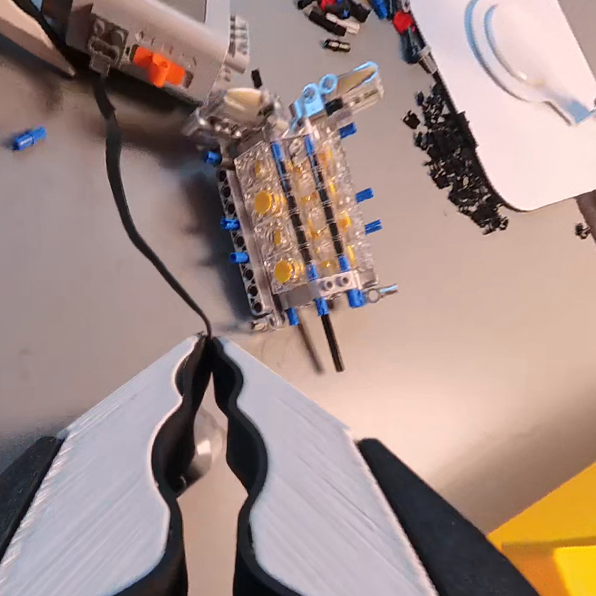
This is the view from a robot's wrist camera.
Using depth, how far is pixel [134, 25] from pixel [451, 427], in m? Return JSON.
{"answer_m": 0.246}
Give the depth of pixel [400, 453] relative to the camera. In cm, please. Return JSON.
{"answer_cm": 25.9}
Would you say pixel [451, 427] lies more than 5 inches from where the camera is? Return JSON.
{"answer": true}
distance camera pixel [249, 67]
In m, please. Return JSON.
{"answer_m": 0.301}
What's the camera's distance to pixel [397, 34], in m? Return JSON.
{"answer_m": 0.376}
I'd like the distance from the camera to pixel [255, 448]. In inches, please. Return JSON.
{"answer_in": 3.7}
